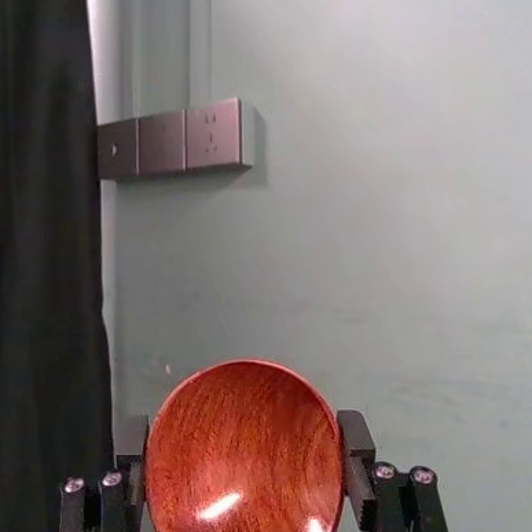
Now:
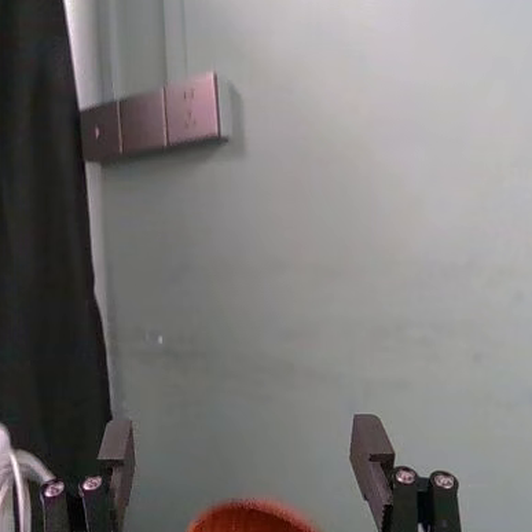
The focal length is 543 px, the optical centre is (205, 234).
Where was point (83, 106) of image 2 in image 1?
[101, 121]
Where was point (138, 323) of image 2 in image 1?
[145, 349]
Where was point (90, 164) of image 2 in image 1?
[105, 181]
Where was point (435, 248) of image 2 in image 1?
[463, 301]
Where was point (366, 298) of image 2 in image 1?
[386, 347]
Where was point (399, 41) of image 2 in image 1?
[438, 78]
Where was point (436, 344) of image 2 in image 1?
[459, 403]
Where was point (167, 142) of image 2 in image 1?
[185, 165]
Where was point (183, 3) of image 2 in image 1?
[211, 21]
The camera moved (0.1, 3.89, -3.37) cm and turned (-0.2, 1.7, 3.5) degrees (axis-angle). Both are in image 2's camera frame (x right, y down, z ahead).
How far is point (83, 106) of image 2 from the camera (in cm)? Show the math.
Same point in image 1: (101, 121)
Lens distortion: small
Corrected for the turn = (101, 121) rotated by (0.2, -1.7, -3.5) degrees = (77, 125)
Disparity in y = 125 - 106 = 19 px
Pixels from centre = 125 - 234 = -109 px
Depth = (focal length * move down - pixels from centre * move ahead) / disparity = (543 * 3.89 - (-109) * (-3.37)) / 19 = (2112.27 - 367.33) / 19 = 1744.94 / 19 = 91.8 cm
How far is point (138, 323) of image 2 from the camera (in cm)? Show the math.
Same point in image 1: (145, 349)
Lens distortion: small
Corrected for the turn = (145, 349) rotated by (0.2, -1.7, -3.5) degrees = (136, 351)
Disparity in y = 351 - 323 = 28 px
Pixels from centre = 351 - 234 = 117 px
Depth = (focal length * move down - pixels from centre * move ahead) / disparity = (543 * 3.89 - 117 * (-3.37)) / 28 = (2112.27 - (-394.29)) / 28 = 2506.56 / 28 = 89.5 cm
